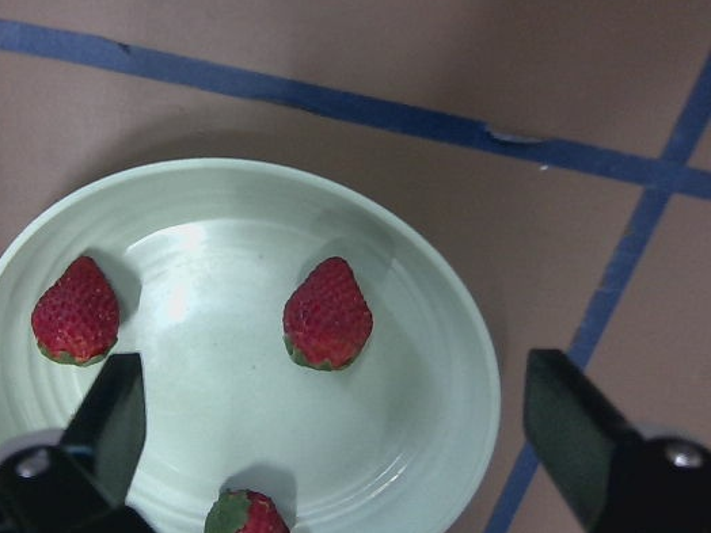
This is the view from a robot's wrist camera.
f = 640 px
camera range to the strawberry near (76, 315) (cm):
22.1
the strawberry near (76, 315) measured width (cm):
3.2
